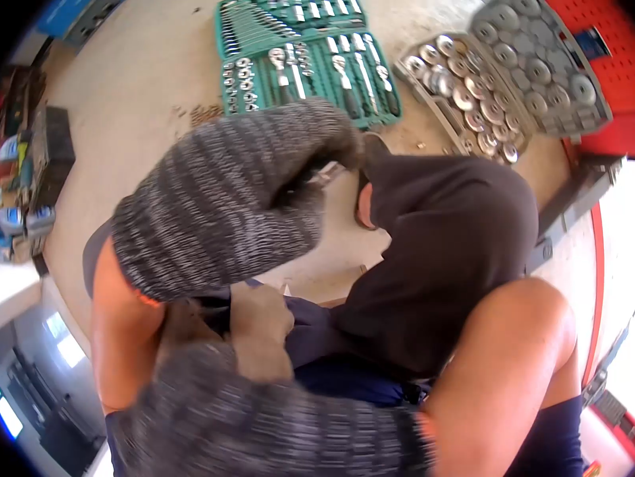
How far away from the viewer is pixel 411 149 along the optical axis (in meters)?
0.623

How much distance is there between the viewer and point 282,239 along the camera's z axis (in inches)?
4.68

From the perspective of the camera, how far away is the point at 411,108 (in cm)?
59.7

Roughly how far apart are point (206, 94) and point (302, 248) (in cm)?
74.0

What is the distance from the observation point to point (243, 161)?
0.289ft

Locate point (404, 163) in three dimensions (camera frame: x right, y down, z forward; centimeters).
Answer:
(15.0, -13.3, 39.4)

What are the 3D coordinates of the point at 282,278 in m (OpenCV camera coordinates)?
(-0.103, 0.116, 0.708)

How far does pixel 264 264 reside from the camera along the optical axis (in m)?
0.119

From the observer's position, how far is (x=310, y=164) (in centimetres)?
15.4

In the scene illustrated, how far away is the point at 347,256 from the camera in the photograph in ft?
2.319

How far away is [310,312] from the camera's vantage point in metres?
0.385

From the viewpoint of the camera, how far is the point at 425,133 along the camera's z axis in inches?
24.06

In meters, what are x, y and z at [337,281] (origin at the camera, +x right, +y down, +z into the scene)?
(0.059, 0.128, 0.718)
